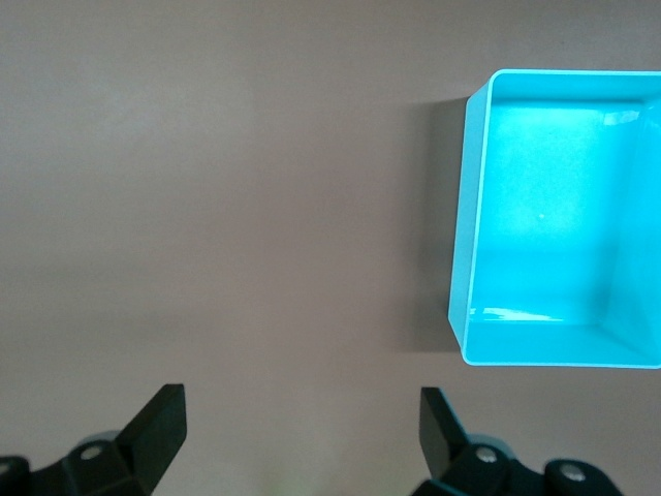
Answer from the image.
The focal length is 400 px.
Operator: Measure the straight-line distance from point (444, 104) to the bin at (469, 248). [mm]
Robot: Approx. 175 mm
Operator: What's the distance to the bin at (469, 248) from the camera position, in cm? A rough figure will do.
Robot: Approx. 45 cm
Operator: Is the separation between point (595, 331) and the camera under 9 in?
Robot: No
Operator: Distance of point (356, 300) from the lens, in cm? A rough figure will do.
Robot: Approx. 53 cm
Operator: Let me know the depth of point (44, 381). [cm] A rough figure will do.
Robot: Approx. 57 cm
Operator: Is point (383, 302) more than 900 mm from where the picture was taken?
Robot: No
